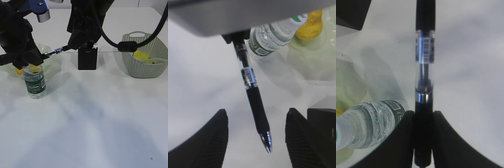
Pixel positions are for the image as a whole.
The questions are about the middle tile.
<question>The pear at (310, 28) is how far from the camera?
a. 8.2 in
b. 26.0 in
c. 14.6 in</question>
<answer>c</answer>
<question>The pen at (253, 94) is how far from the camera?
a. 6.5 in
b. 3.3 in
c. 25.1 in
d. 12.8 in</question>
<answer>a</answer>
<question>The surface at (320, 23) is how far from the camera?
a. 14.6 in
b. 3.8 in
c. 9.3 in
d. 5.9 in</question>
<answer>a</answer>
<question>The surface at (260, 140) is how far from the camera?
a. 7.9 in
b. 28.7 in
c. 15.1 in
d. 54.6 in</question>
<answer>c</answer>
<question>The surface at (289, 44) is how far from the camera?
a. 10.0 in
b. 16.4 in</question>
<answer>b</answer>
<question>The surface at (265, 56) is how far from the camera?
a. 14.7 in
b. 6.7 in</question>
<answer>a</answer>
